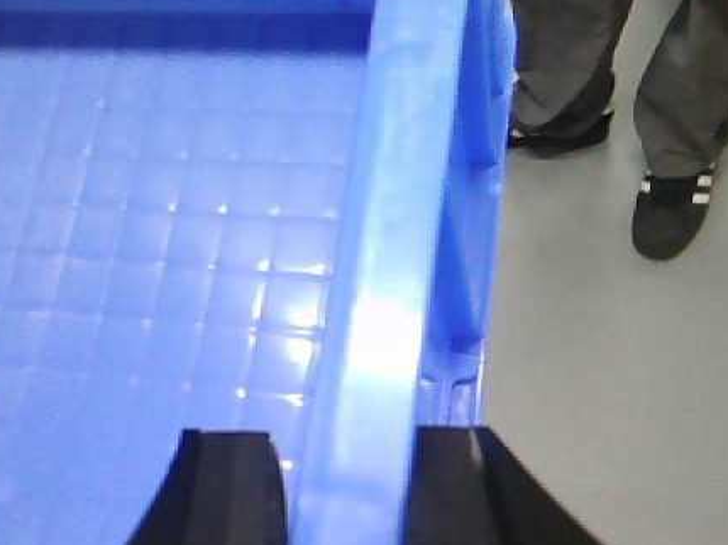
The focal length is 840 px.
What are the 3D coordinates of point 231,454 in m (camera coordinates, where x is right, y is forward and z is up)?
(-0.017, 0.108, -0.024)

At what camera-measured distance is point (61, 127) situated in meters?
0.335

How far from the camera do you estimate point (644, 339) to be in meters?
1.342

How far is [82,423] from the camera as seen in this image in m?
0.288

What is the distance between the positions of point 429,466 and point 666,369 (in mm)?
1301

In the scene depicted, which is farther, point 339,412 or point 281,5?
point 281,5

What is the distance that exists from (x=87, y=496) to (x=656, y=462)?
112.7cm

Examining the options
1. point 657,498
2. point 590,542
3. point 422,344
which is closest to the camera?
point 590,542

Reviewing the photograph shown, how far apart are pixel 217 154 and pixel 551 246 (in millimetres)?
1169

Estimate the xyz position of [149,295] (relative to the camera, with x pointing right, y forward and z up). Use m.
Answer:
(-0.080, 0.305, -0.008)

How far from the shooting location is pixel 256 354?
11.38 inches

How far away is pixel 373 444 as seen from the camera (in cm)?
11.1

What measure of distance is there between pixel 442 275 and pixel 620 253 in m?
1.251

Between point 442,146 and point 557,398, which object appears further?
point 557,398

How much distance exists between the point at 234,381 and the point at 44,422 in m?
0.070

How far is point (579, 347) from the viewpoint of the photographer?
1336 millimetres

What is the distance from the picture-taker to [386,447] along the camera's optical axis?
0.111 m

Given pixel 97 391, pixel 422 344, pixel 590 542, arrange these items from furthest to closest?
pixel 97 391 > pixel 422 344 > pixel 590 542

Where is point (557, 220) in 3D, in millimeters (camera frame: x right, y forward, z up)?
(333, 1445, 90)

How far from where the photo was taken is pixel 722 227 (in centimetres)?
141.8

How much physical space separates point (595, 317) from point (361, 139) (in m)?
1.292

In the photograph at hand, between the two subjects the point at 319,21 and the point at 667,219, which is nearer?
the point at 319,21

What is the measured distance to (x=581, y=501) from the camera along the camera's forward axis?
1.218 m
